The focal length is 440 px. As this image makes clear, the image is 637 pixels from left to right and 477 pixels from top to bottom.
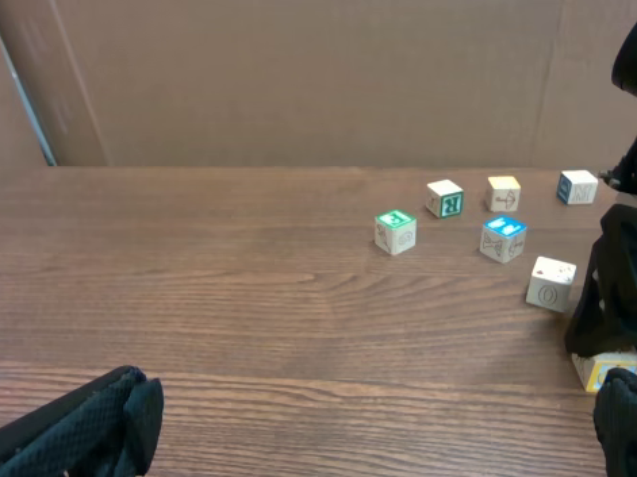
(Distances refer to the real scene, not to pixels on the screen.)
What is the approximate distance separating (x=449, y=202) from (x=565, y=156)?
0.225 meters

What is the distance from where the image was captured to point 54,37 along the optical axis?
0.651m

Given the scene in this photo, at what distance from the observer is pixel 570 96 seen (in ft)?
1.706

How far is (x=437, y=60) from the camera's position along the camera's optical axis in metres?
0.535

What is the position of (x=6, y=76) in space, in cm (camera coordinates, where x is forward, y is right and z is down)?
(68.4, -45.3, -23.7)

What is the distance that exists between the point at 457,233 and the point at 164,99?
1.527 feet

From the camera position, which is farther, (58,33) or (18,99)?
(18,99)

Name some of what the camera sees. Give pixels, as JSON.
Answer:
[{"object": "yellow-edged cube", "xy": [598, 368]}]

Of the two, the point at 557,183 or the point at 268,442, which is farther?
the point at 557,183

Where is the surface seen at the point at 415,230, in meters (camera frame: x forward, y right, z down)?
(0.457, 0.103, -0.009)

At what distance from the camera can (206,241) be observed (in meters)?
0.473

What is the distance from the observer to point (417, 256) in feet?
1.372

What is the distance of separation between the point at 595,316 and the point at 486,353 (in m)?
0.079

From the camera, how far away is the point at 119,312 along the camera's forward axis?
385 mm

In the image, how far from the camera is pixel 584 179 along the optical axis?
0.460 metres

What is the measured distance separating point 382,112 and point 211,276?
32.4cm

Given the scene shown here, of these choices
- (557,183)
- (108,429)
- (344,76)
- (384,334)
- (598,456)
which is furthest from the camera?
(344,76)

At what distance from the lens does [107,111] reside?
2.278ft
